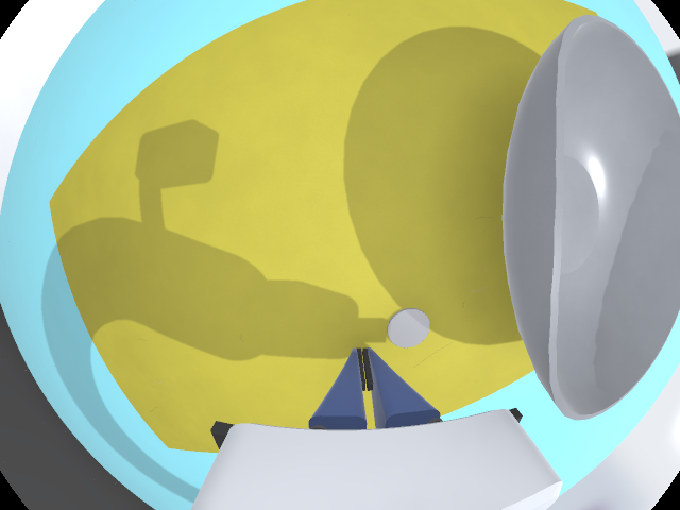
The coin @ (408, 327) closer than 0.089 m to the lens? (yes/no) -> No.
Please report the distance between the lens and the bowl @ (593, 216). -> Depth: 0.107 m.
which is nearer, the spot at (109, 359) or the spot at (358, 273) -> I'd say the spot at (358, 273).
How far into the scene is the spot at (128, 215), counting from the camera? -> It's 0.121 m away.
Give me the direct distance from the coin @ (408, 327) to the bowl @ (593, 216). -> It comes to 0.153 m.
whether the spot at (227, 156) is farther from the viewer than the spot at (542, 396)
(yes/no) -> No.
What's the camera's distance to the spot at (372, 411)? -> The spot at (372, 411) sits about 0.141 m away.
